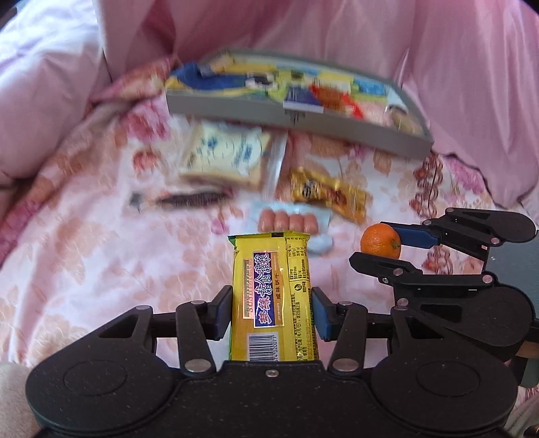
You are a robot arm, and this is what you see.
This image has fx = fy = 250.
Along the camera's viewing axis, the small orange located at 380,241 is 184 mm out.
Physically, the gold foil packet located at 313,187 is about 101 mm in length.
